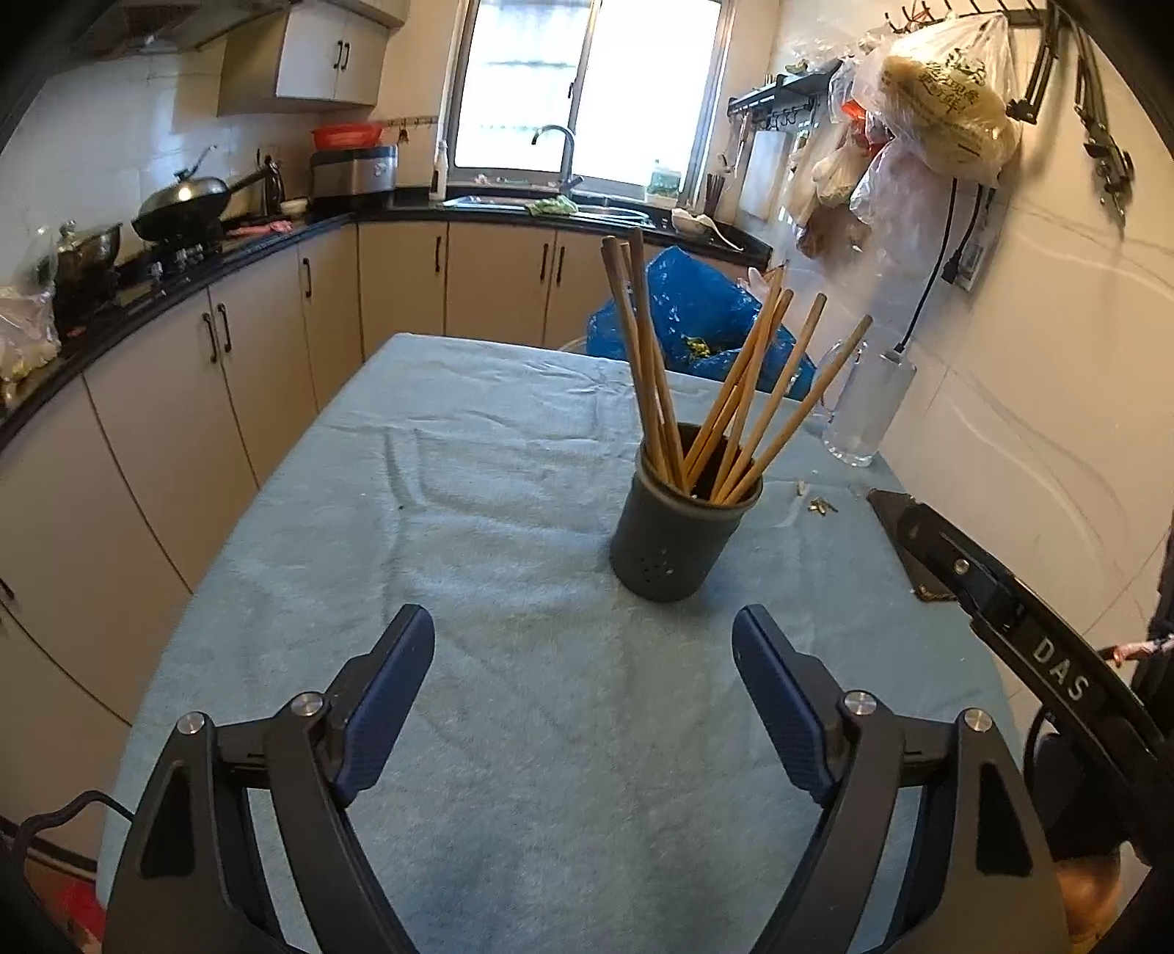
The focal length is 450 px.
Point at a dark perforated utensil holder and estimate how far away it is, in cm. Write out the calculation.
Pixel: (670, 538)
Endpoints: (621, 513), (724, 545)
Size in the image = √((724 - 621)² + (545 - 513)²) = 108 px
Actual size ≈ 7.0 cm
Depth = focal length × actual size / size in the image = 450 × 7.0 / 108 = 29.2 cm
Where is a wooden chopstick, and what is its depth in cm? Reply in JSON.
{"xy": [817, 392], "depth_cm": 24.4}
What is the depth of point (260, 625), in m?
0.23
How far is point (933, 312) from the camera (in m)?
0.55
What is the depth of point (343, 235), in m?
1.19
